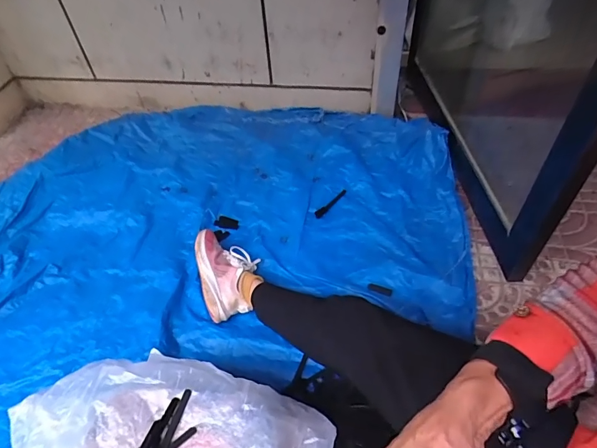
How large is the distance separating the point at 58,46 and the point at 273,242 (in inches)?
39.57

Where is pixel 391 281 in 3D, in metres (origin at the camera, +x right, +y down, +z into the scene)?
(0.226, 0.140, 0.975)

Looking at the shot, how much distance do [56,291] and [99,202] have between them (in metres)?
0.292

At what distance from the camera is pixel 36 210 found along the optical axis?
114.7cm

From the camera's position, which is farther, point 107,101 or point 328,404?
point 107,101

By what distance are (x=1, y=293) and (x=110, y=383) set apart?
0.642 meters

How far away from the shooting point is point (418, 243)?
1057 mm

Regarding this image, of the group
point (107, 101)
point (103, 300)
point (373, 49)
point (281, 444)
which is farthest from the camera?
point (107, 101)

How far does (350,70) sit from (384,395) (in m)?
1.150

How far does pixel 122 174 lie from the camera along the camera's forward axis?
4.051 feet

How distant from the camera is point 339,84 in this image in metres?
1.450

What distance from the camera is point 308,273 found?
39.05 inches

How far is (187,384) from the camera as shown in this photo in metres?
0.581

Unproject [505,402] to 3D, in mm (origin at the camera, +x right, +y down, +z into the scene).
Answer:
(153, 132, 296)

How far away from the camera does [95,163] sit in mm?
1249

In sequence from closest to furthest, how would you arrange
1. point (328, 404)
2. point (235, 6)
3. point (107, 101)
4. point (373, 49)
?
1. point (328, 404)
2. point (235, 6)
3. point (373, 49)
4. point (107, 101)

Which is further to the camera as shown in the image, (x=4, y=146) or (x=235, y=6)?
(x=4, y=146)

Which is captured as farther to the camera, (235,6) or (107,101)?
(107,101)

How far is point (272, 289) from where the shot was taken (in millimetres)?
858

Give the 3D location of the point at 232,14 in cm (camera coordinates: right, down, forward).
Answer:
(-19.2, -61.2, 117.2)

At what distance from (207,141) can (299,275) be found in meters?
0.644

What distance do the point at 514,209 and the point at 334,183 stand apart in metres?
0.608

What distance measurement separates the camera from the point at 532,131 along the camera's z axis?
4.737 feet
